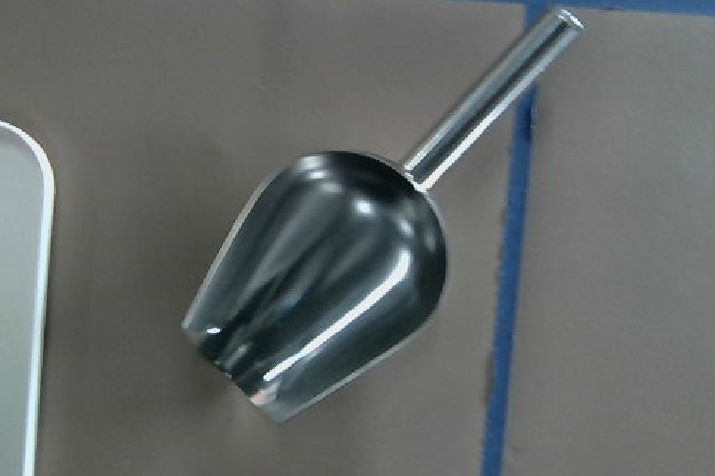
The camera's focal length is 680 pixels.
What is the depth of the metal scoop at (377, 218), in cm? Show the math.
True size ≈ 23.5 cm
Opposite edges: (224, 372), (577, 19)
Size in pixels = √((577 - 224)² + (372 - 19)²) = 499 px
Distance = focal length × true size / size in pixels = 680 × 23.5 / 499 = 32.0 cm
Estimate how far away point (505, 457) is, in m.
0.347
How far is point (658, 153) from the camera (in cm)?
33.1
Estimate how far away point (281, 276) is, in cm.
32.7
